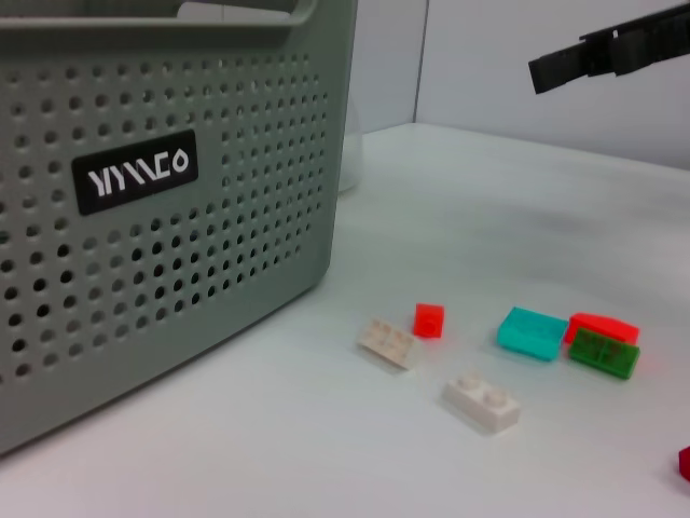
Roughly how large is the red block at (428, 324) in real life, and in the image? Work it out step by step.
True size: about 1.7 cm
Edge pixels: (427, 336), (430, 305)
Size in the image = sqrt((430 - 427)^2 + (336 - 305)^2) = 31 px
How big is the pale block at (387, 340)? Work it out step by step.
True size: about 3.2 cm
Edge pixels: (366, 329), (419, 358)
Size in the image = sqrt((419 - 366)^2 + (358 - 329)^2) = 60 px
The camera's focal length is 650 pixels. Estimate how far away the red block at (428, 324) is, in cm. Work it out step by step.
Depth = focal length * true size / size in the image = 650 * 1.7 / 31 = 35.6 cm
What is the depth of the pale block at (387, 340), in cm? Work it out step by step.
Depth = focal length * true size / size in the image = 650 * 3.2 / 60 = 34.7 cm
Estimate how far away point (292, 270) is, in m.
0.367
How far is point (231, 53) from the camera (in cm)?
27.7
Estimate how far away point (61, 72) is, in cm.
21.8
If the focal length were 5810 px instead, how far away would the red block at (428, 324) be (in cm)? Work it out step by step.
Depth = focal length * true size / size in the image = 5810 * 1.7 / 31 = 318.6 cm
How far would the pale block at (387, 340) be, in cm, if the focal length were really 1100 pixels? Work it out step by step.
Depth = focal length * true size / size in the image = 1100 * 3.2 / 60 = 58.7 cm
